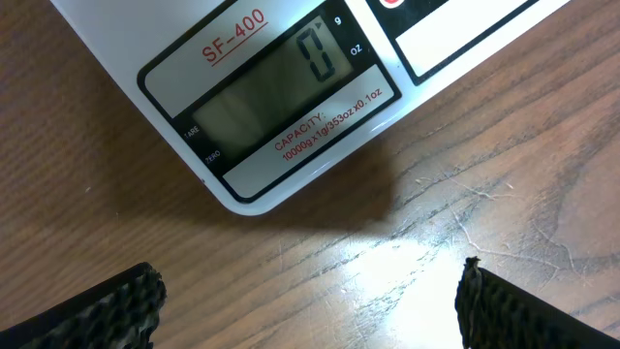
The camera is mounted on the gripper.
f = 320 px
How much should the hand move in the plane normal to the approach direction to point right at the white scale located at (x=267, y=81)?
You'd move 0.013m left and 0.054m up.

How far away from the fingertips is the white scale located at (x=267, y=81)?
The fingertips are 0.065m from the white scale.

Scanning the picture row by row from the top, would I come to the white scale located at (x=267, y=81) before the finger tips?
Yes.

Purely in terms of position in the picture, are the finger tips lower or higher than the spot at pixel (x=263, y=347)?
The finger tips are higher in the picture.

